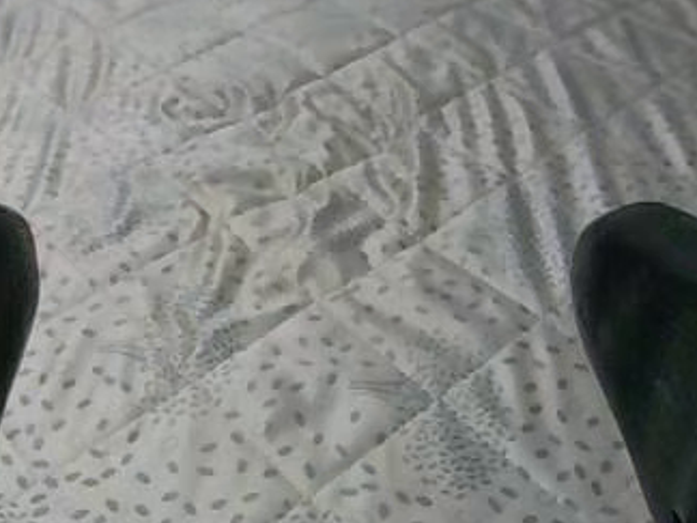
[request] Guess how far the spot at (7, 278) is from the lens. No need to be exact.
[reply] 9 cm
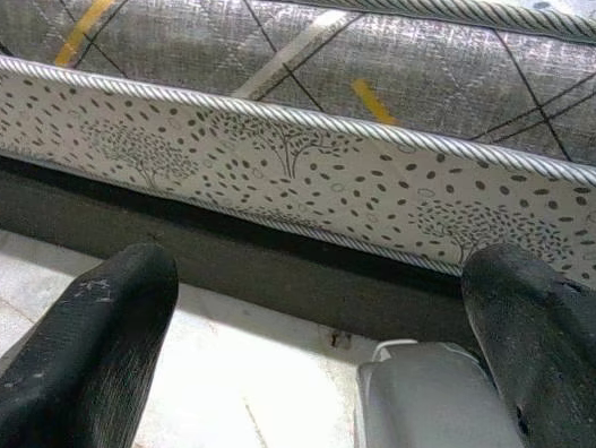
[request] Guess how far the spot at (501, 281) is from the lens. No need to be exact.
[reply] 9 cm
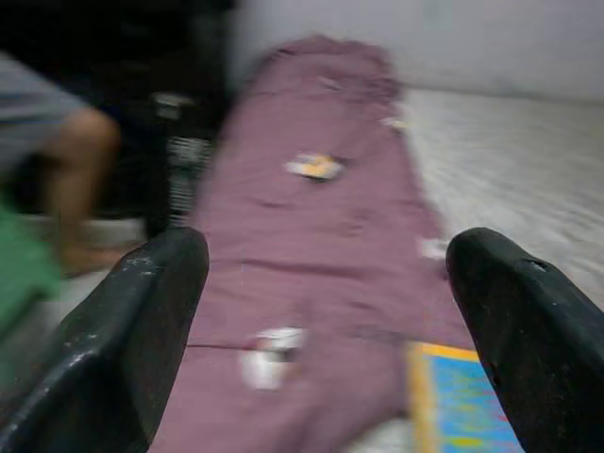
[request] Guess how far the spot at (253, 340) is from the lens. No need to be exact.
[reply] 41 cm
